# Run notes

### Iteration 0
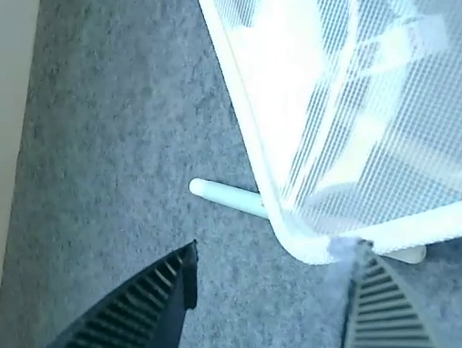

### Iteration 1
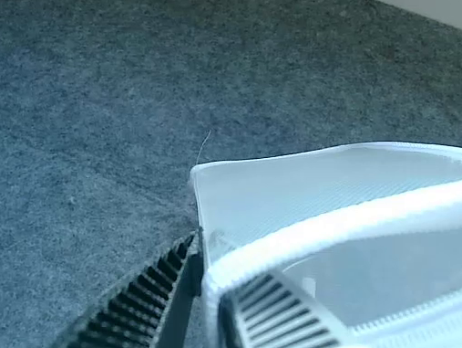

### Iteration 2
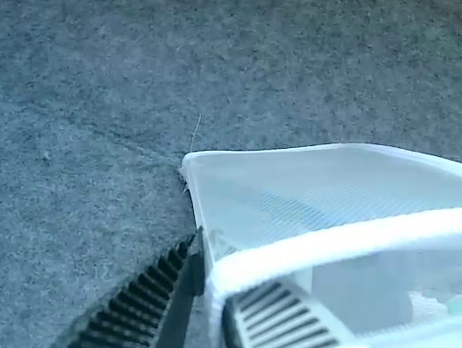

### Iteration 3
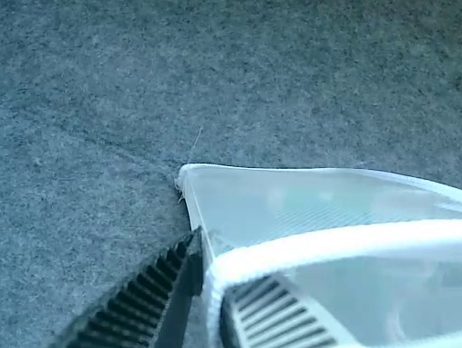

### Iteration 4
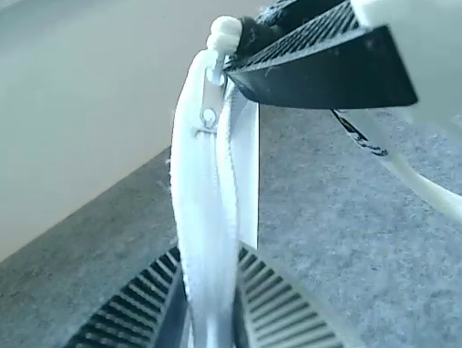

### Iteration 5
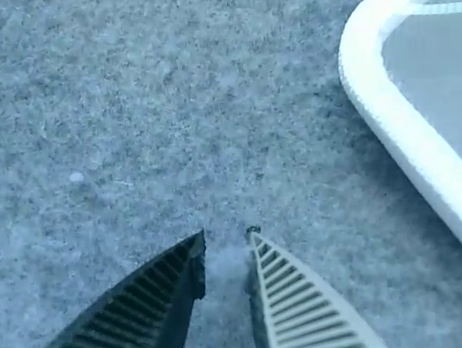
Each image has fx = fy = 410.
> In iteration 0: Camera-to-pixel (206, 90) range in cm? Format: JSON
{"answer_cm": 24.8}
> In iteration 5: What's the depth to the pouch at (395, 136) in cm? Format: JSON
{"answer_cm": 12.5}
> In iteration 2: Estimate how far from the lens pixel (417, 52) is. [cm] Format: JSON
{"answer_cm": 33.8}
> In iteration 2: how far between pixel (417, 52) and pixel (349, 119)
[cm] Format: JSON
{"answer_cm": 8.4}
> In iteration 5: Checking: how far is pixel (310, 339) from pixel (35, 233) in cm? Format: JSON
{"answer_cm": 10.7}
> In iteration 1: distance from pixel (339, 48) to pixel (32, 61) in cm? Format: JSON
{"answer_cm": 28.7}
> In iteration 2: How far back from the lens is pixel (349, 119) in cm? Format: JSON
{"answer_cm": 31.7}
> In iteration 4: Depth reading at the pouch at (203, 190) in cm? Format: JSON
{"answer_cm": 13.0}
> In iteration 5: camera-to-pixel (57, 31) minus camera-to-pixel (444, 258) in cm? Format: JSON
{"answer_cm": 2.5}
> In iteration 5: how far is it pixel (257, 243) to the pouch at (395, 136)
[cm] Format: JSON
{"answer_cm": 5.2}
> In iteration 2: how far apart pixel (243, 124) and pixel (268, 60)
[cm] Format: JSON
{"answer_cm": 5.9}
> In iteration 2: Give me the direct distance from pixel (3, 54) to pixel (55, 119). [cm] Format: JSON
{"answer_cm": 7.1}
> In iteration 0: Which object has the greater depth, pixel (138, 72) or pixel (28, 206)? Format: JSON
{"answer": "pixel (28, 206)"}
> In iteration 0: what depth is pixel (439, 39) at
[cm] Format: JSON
{"answer_cm": 16.7}
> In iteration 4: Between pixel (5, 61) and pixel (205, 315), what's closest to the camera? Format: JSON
{"answer": "pixel (205, 315)"}
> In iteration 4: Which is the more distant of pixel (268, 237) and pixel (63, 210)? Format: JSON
{"answer": "pixel (63, 210)"}
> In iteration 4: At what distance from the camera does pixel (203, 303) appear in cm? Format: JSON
{"answer_cm": 11.7}
